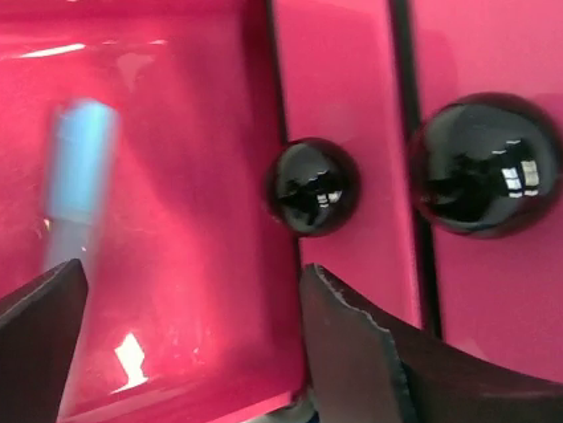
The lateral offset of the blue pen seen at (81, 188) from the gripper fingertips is 0.044 m to the left.
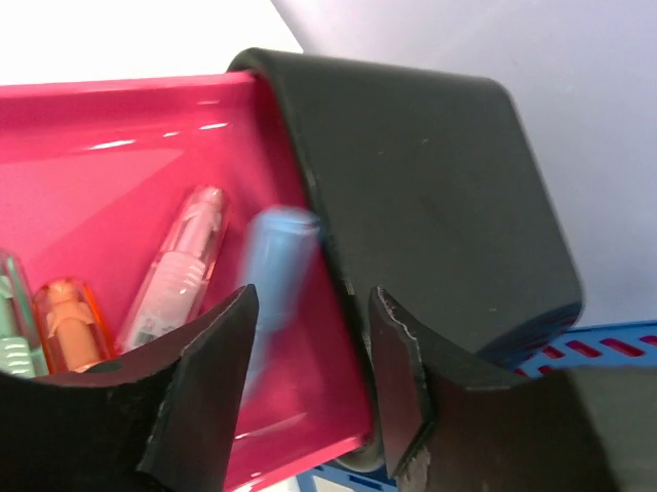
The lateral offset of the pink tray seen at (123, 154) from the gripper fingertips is 0.086 m to the left.
